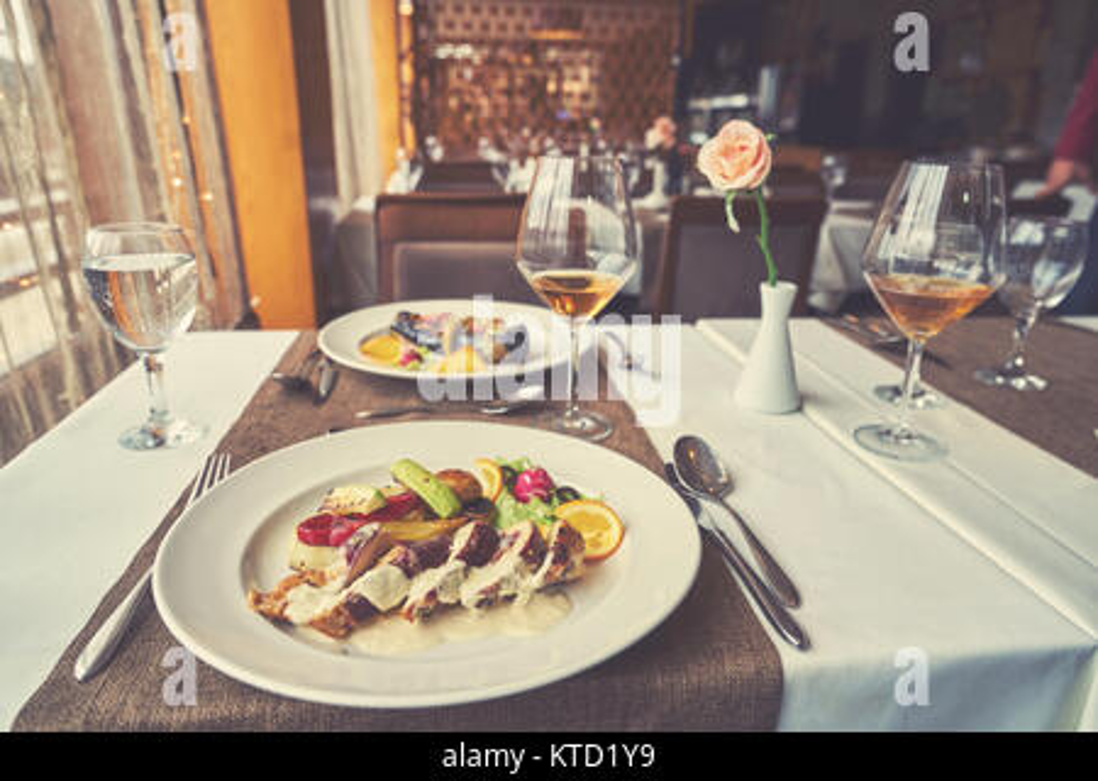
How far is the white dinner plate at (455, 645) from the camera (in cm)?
50.2
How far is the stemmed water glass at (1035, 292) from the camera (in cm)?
99.7
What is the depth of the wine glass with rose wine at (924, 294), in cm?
71.7
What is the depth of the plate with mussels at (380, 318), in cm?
101.7
